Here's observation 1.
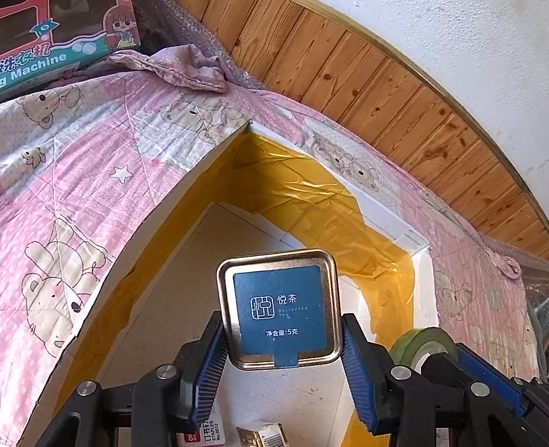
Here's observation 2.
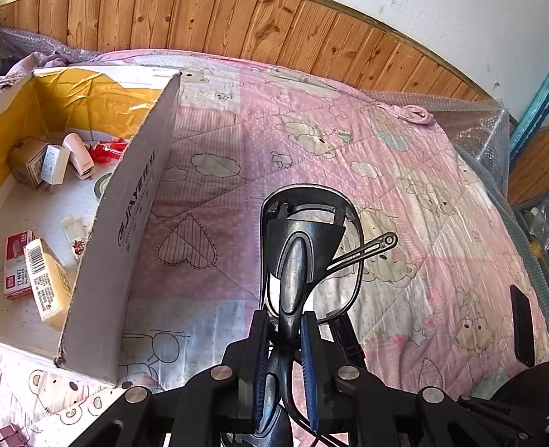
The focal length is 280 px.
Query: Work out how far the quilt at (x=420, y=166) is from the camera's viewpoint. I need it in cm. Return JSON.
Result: {"estimate_cm": 56.7}
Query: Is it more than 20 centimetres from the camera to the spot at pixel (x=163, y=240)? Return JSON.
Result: {"estimate": true}
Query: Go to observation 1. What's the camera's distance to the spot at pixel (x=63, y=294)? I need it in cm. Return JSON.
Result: {"estimate_cm": 19.2}
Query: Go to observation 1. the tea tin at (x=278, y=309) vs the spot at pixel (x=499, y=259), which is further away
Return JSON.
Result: {"estimate": "spot at pixel (x=499, y=259)"}
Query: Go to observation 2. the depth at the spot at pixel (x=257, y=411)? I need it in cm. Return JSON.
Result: {"estimate_cm": 6.8}
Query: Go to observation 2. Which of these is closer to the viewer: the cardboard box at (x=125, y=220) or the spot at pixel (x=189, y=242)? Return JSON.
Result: {"estimate": "cardboard box at (x=125, y=220)"}
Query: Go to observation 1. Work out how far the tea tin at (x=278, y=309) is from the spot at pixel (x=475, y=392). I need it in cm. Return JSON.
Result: {"estimate_cm": 7.8}
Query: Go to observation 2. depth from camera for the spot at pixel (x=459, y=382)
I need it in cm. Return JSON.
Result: {"estimate_cm": 26.5}
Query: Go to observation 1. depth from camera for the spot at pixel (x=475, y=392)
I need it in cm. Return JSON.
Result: {"estimate_cm": 5.5}
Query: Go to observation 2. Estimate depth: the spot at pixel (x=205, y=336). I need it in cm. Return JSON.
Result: {"estimate_cm": 23.1}
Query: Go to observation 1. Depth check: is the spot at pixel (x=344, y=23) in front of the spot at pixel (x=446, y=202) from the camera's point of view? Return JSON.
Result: {"estimate": true}
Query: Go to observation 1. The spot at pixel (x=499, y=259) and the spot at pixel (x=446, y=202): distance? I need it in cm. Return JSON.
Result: {"estimate_cm": 29.7}
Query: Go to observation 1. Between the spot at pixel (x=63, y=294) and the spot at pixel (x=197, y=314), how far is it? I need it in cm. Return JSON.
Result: {"estimate_cm": 13.1}
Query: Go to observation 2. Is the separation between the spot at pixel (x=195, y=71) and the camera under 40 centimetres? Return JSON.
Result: {"estimate": false}
